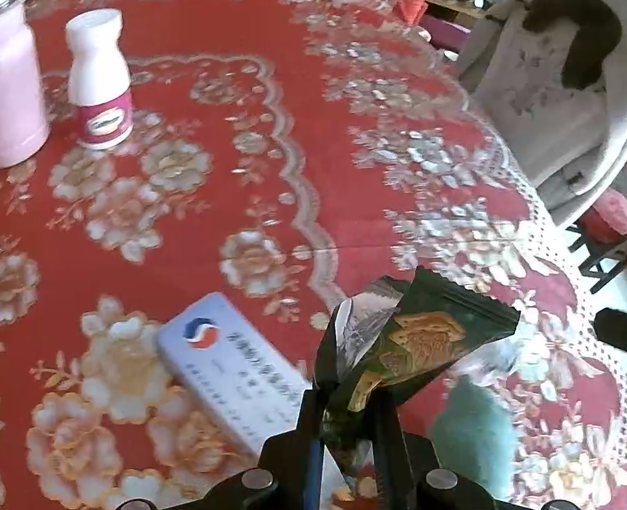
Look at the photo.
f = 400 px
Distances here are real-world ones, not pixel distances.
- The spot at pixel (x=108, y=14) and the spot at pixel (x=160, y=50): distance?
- 18.8 centimeters.
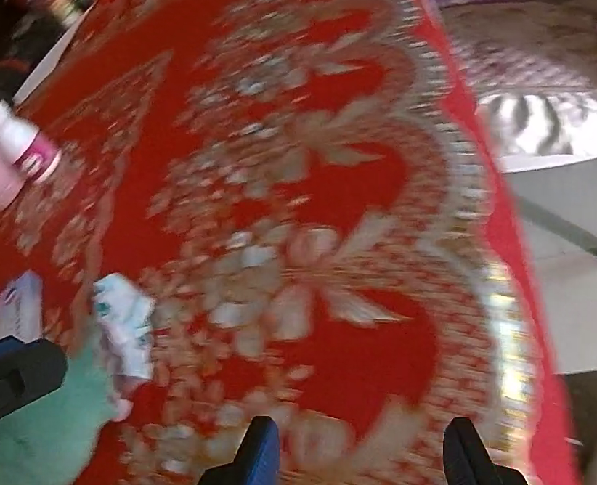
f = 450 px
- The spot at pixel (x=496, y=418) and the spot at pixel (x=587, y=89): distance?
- 67.1 centimeters.
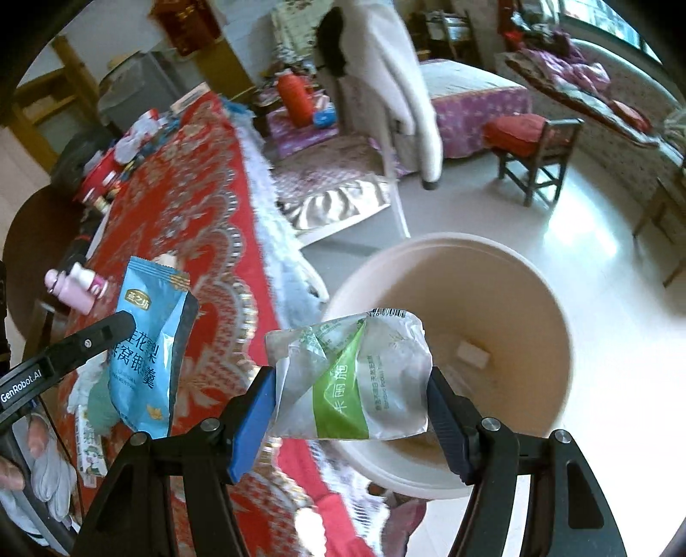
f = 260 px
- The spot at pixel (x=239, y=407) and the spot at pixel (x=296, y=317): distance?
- 25.2 centimeters.
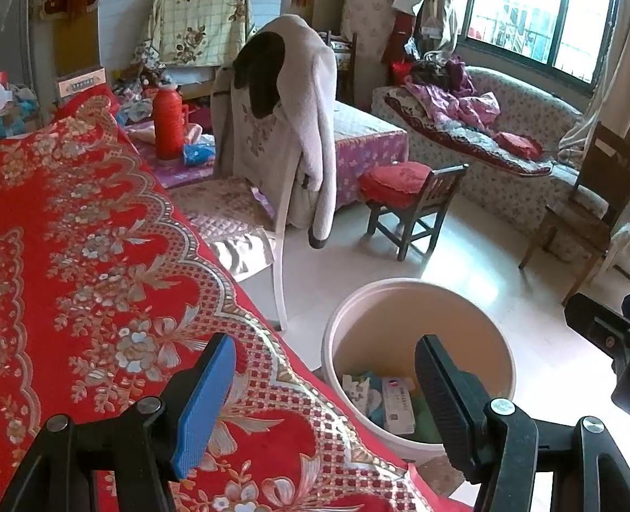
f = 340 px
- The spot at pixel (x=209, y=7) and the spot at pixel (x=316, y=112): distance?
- 242.6 centimeters.
